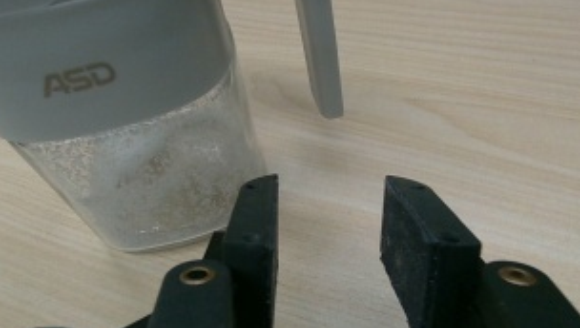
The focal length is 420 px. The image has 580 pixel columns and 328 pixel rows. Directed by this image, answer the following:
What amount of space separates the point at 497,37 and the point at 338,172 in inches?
5.05

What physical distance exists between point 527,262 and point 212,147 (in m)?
0.119

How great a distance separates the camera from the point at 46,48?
9.7 cm

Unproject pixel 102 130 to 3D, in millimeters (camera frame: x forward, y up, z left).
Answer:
(117, 9, 53)

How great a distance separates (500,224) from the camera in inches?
6.19

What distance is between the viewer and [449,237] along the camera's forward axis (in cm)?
7.4

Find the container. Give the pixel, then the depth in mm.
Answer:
[111, 98], 111 mm

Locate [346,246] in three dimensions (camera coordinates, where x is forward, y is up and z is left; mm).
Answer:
(158, -32, -22)

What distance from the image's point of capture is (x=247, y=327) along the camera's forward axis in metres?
0.074

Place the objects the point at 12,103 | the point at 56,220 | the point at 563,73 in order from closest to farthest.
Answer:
the point at 12,103 < the point at 56,220 < the point at 563,73

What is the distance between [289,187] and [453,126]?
0.268ft

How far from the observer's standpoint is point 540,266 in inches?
5.69

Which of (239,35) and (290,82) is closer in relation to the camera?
(290,82)

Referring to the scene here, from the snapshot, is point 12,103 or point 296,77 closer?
point 12,103

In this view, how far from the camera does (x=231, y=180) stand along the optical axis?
154 millimetres

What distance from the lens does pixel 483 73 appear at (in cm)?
21.2

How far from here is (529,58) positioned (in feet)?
0.709

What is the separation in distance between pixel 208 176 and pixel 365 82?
0.109 metres
